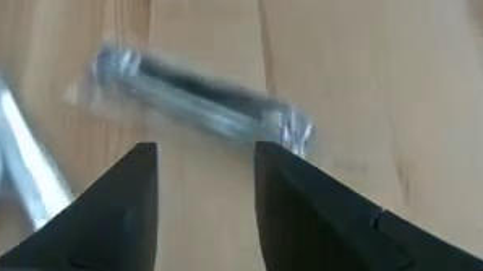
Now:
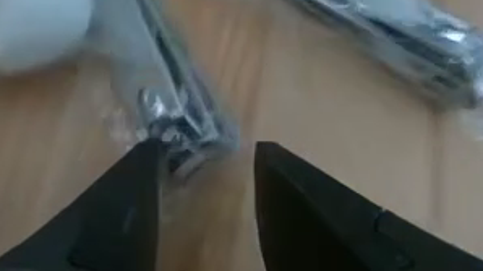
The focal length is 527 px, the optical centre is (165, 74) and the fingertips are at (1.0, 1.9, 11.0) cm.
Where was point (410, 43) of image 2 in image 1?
[249, 130]
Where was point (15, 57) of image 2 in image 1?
out of view
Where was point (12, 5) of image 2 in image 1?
out of view
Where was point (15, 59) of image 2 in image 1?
out of view
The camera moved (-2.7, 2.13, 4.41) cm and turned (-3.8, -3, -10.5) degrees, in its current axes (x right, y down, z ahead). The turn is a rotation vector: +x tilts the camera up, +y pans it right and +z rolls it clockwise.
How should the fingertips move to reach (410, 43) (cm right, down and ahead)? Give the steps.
Same point in image 1: (249, 130)
Lens distortion: small
Corrected for the turn = (249, 130) rotated by (3.8, 3, 10.5) degrees = (268, 112)
Shift in x = 268 − 410 = -142 px
Pixels from centre = 268 − 165 = 103 px
Depth = (focal length × move right − pixels from centre × move ahead) ÷ shift = (527 × (-2.7) − 103 × 4.41) ÷ (-142) = (-1422.9 − 454.23) ÷ (-142) = -1877.13 ÷ (-142) = 13.2 cm
Right of the camera = (x − centre x) × depth ÷ focal length = (410 − 165) × 13.2 ÷ 527 = 6.1 cm
Down from the camera = (y − centre y) × depth ÷ focal length = (43 − 74) × 13.2 ÷ 527 = -0.8 cm
Offset = (right, down, depth) − fingertips = (6.1, -0.8, 13.2) − (1.0, 1.9, 11.0) = (5.1, -2.7, 2.2) cm
Is that point where the fingertips would close? no
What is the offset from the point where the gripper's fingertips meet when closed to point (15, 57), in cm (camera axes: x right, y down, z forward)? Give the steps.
Same point in image 1: out of view, so can't triangulate
Depth by eye ≈ 10.8 cm
Right of the camera = (x − centre x) × depth ÷ focal length = (15 − 165) × 10.8 ÷ 527 = -3.1 cm
Down from the camera = (y − centre y) × depth ÷ focal length = (57 − 74) × 10.8 ÷ 527 = -0.3 cm
Offset = (right, down, depth) − fingertips = (-3.1, -0.3, 10.8) − (1.0, 1.9, 11.0) = (-4.1, -2.2, -0.2) cm
Is that point where the fingertips would close? no
